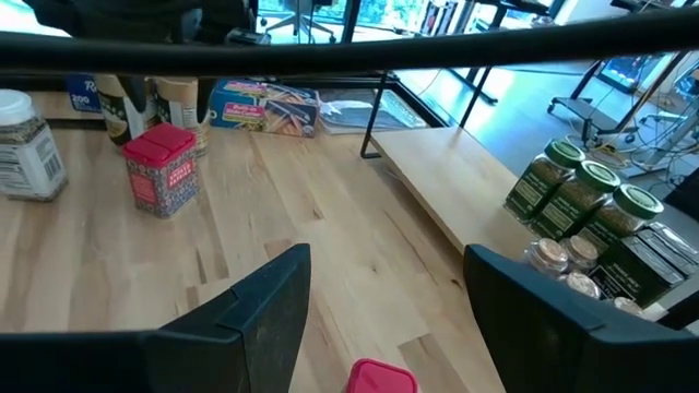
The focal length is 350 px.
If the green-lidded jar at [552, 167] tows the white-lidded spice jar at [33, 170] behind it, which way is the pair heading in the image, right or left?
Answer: Right
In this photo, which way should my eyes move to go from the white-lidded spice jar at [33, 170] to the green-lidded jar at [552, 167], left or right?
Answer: Right
